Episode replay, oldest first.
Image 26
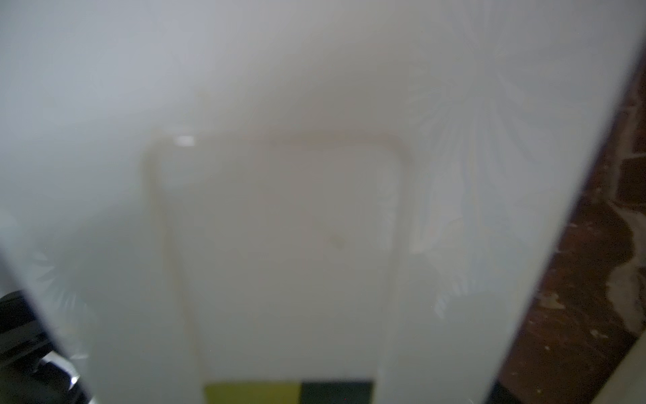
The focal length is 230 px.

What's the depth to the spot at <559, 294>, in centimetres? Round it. 12 centimetres
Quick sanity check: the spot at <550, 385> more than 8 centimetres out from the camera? yes
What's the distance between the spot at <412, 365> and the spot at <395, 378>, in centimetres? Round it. 2 centimetres
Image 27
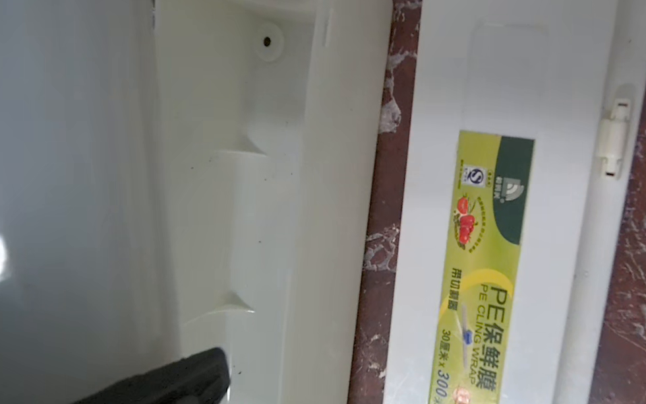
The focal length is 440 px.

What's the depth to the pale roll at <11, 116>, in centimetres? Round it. 11 centimetres
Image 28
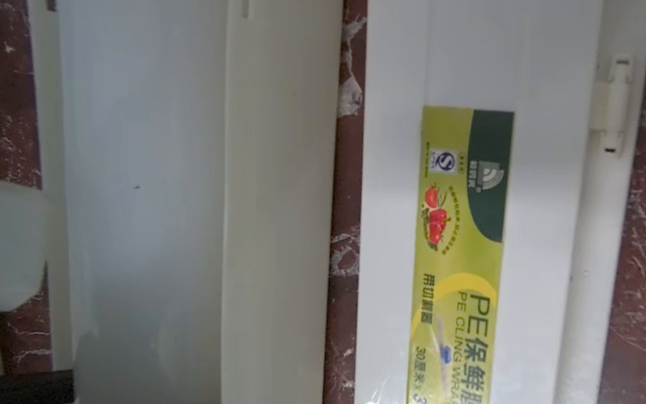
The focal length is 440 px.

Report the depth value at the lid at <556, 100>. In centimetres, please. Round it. 12 centimetres
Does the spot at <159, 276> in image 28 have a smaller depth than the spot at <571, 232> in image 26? no
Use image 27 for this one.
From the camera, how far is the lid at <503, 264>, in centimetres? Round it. 17 centimetres
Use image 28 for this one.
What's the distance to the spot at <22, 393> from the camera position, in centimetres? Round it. 18 centimetres
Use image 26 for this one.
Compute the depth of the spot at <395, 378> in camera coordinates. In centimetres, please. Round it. 8 centimetres
